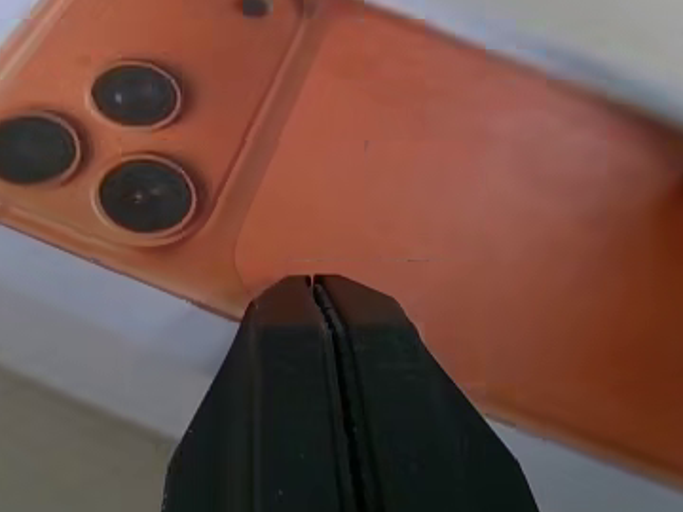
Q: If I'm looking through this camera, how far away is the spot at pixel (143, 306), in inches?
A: 4.0 in
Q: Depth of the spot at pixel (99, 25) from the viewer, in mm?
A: 125 mm
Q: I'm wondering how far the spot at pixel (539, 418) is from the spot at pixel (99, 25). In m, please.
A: 0.094 m
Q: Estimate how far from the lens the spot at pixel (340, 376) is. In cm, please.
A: 7.1 cm
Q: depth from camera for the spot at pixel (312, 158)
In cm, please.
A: 12.1 cm
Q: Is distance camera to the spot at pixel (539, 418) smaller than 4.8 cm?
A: no
